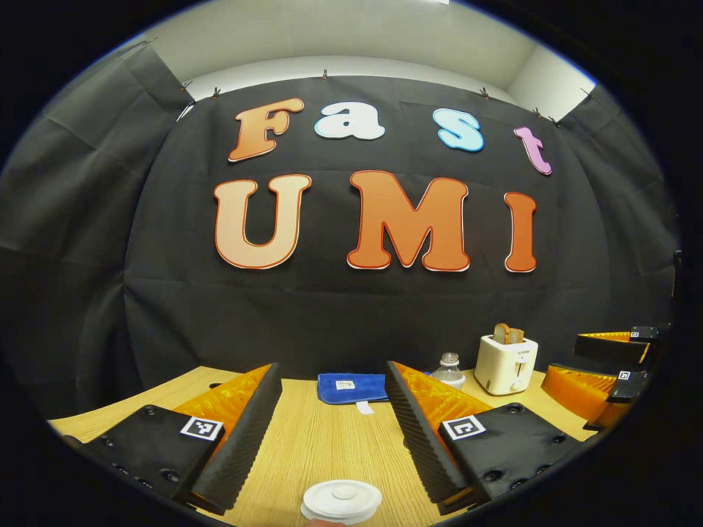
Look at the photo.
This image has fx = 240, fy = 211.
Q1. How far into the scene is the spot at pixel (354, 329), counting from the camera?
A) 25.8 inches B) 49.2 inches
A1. A

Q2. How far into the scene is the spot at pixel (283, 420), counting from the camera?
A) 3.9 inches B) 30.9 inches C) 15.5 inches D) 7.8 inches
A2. C

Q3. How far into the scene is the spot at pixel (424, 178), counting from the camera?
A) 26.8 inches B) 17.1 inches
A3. A

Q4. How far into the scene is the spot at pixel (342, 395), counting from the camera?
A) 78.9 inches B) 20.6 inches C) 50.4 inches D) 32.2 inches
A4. B

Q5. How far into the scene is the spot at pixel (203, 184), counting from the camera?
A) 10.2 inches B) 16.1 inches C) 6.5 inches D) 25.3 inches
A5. D

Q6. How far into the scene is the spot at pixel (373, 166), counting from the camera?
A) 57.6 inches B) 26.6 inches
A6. B

